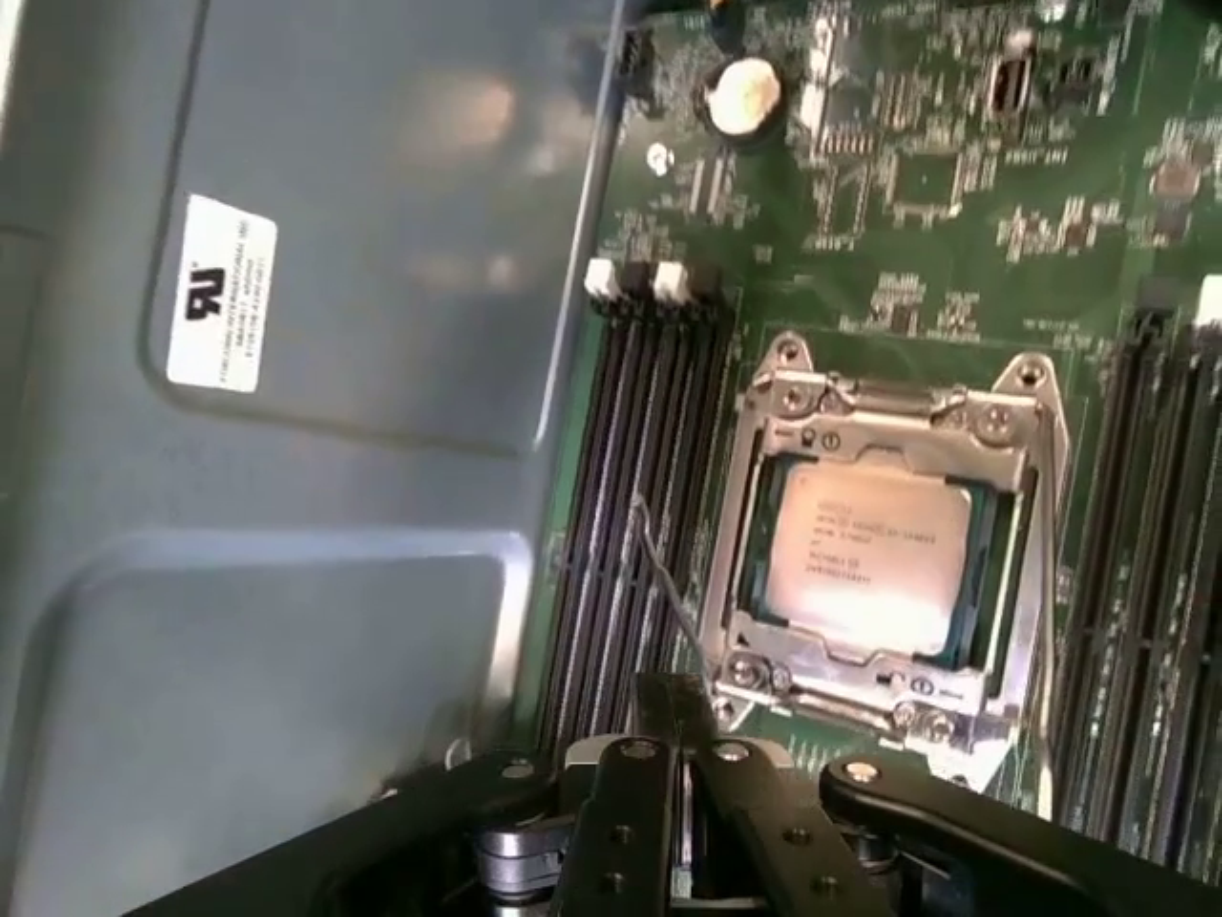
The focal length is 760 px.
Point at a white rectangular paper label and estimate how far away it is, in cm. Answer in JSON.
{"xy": [218, 325], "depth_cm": 12.4}
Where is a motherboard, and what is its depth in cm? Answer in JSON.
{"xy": [898, 377], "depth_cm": 18.1}
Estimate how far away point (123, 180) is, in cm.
10.7
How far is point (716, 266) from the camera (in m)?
0.186
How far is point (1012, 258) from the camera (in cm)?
17.2
